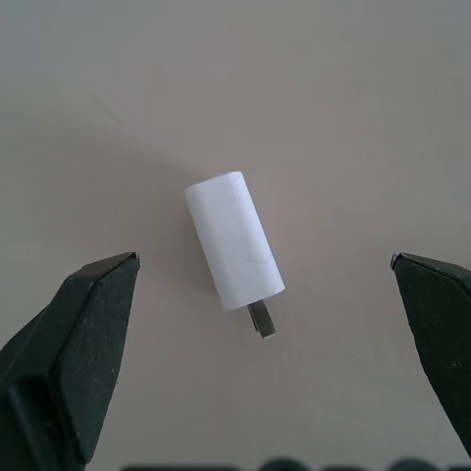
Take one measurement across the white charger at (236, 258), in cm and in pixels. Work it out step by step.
True size ≈ 2.4 cm
Edges: (209, 268), (269, 247)
Size in pixels = sqrt((269 - 209)^2 + (268 - 247)^2) = 64 px
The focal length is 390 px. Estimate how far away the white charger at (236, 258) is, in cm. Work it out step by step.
Depth = focal length * true size / size in pixels = 390 * 2.4 / 64 = 14.6 cm
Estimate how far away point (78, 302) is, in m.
0.069
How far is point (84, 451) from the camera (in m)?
0.068
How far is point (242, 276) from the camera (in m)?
0.141
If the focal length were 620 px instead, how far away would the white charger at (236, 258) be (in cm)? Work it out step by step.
Depth = focal length * true size / size in pixels = 620 * 2.4 / 64 = 23.2 cm
